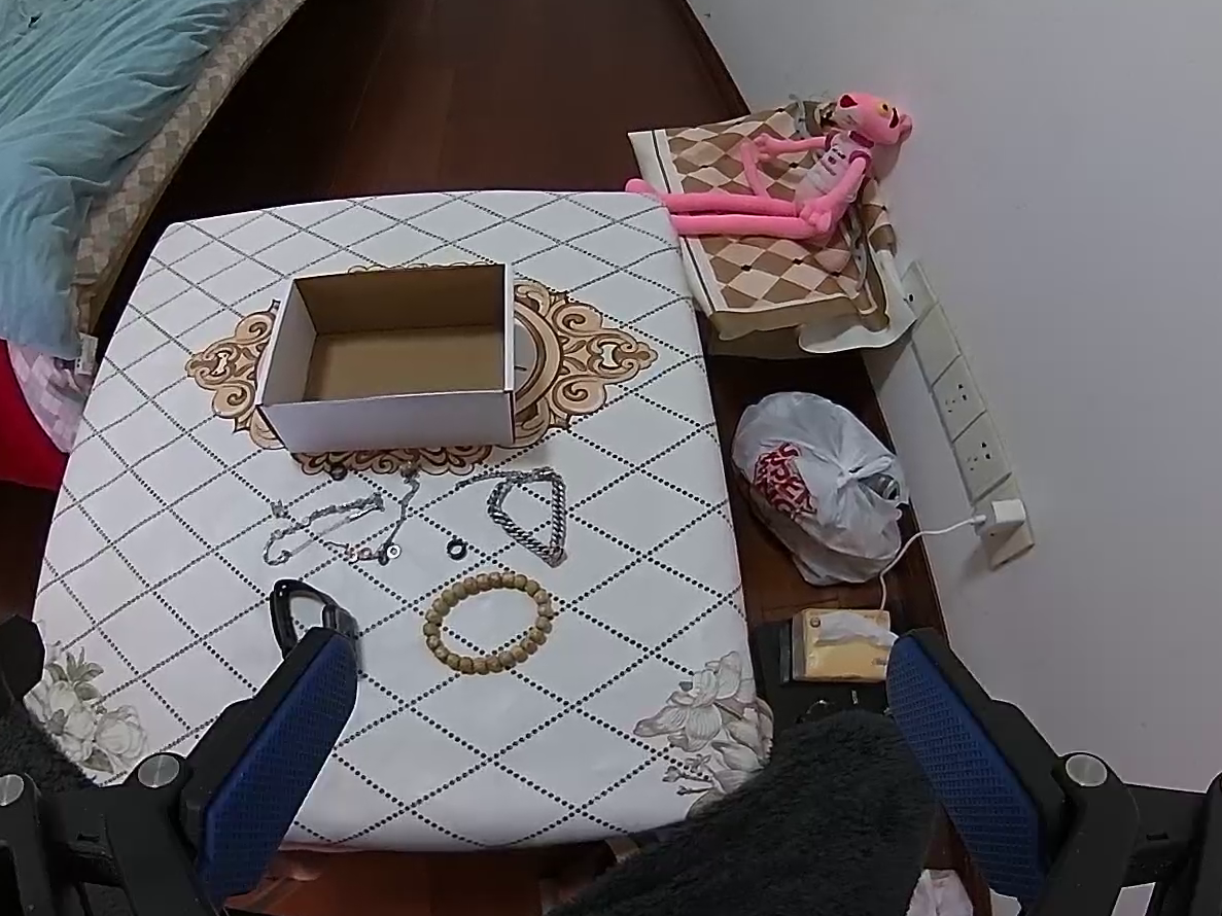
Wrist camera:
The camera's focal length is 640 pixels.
Question: For grasp planning: is the width of the plastic bag near 823,483 more than 40 cm?
Answer: nope

Question: I need the pink plush toy at the cardboard box near 394,358. Do I move it left or right in the picture?
Answer: left

Question: When the plastic bag near 823,483 is moved over to the cardboard box near 394,358, does it end up farther from the camera or closer to it?
Answer: closer

Question: To place the cardboard box near 394,358 at the plastic bag near 823,483, which direction across the image would it travel, left or right?
Answer: right

Question: Considering only the image's vertical axis, to reach the cardboard box near 394,358, which way does the pink plush toy need to move?
Answer: down

Question: Which way does the pink plush toy need to move relative to the camera to reach the cardboard box near 394,358, farther or closer?
Answer: closer

Question: Compared to the pink plush toy, is the plastic bag near 823,483 down or up on screen?
Answer: down

